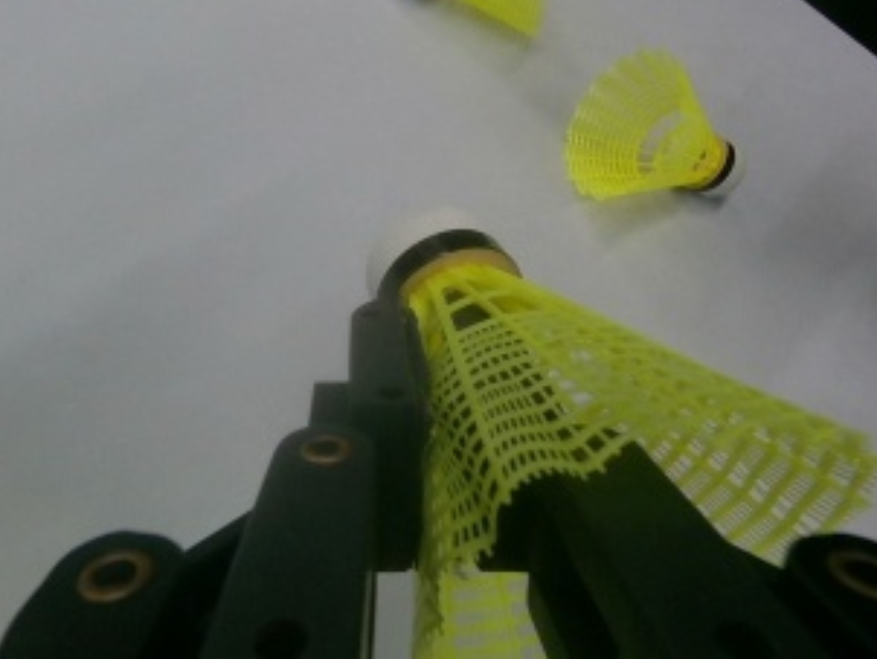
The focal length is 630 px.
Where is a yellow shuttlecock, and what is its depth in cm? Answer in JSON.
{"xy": [643, 146], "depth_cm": 29.4}
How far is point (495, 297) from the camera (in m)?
0.097
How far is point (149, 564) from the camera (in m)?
0.061
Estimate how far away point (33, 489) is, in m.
0.187
